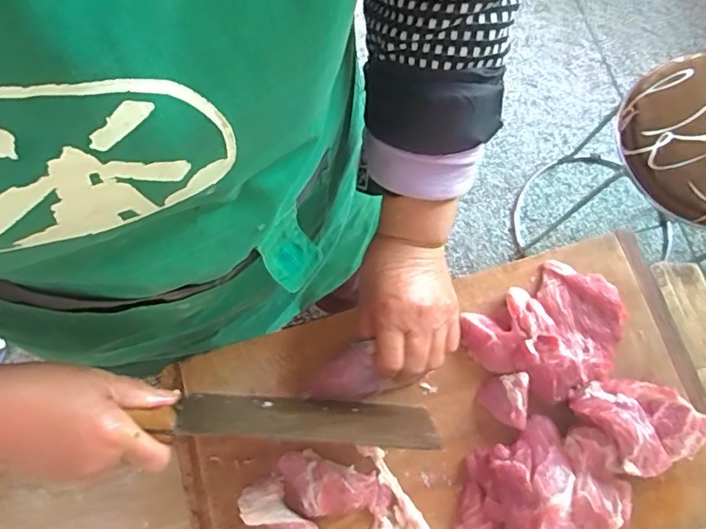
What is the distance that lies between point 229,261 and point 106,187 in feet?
0.37

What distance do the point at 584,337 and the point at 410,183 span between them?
19.9 centimetres

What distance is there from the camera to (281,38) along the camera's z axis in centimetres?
19.0

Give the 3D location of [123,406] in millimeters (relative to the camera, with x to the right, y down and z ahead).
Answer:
(-147, 91, 344)

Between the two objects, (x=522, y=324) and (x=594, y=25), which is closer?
(x=522, y=324)

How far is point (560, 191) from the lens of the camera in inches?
54.62

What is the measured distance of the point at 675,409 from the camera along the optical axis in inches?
16.67

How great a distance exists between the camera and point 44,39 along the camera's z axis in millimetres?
137

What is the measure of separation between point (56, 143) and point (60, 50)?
0.04 metres

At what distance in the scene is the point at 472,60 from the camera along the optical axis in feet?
1.10

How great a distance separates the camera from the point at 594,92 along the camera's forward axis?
1466mm

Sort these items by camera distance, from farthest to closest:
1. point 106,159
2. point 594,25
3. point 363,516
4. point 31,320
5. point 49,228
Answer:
point 594,25 > point 363,516 > point 31,320 > point 49,228 > point 106,159

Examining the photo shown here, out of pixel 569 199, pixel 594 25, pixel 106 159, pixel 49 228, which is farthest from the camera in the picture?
pixel 594 25

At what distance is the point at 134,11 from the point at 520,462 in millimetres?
385

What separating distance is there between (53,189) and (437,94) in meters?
0.24

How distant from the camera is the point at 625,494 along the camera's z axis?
41.2cm

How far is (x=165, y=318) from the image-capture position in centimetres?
36.7

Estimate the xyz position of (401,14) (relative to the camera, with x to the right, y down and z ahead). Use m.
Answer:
(0.030, -0.154, 0.334)

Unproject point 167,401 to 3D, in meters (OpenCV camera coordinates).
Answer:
(-0.126, 0.093, 0.367)

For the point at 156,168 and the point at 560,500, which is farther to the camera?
the point at 560,500

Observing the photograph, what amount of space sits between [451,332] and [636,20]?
150.8 centimetres

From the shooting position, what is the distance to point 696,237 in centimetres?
132.6

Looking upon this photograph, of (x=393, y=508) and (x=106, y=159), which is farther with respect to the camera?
(x=393, y=508)
